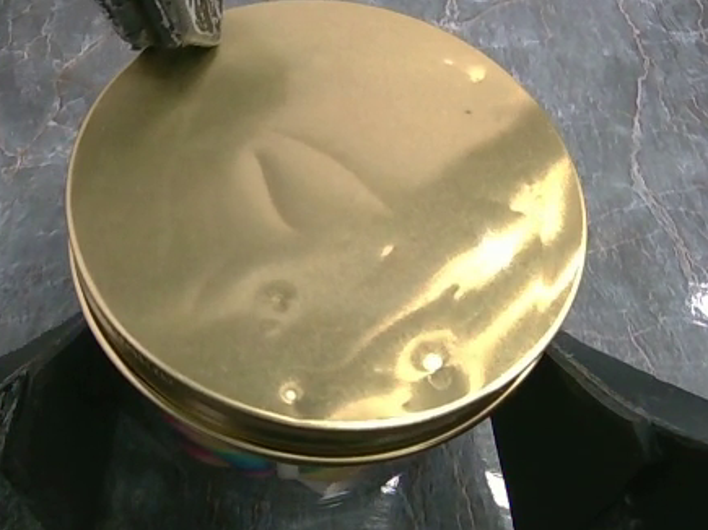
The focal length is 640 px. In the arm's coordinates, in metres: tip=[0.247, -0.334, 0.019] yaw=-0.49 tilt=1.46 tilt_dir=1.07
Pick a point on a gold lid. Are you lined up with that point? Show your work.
Gold lid: at (327, 220)
Where the gripper would land if it went straight down: (306, 309)
Error right in the picture: about -0.001 m
Error up in the picture: about -0.014 m, after correcting for the viewing angle (in raw pixels, the point is above the landing spot)
Picture right, in the arm's axes = (cos(yaw), sin(yaw)) = (cos(-0.49), sin(-0.49)) = (0.882, -0.471)
Picture up, in the arm's axes = (-sin(yaw), cos(yaw)) = (0.471, 0.882)
Move = error right * picture right + error up * picture up = -0.001 * (0.882, -0.471) + (-0.014) * (0.471, 0.882) = (-0.007, -0.012) m
Target = tip + move = (0.247, -0.334) + (-0.007, -0.012) = (0.240, -0.346) m
Length of the move = sqrt((-0.007)^2 + (-0.012)^2) = 0.014 m
Lined up (within 0.02 m)? 0.014 < 0.02, so yes
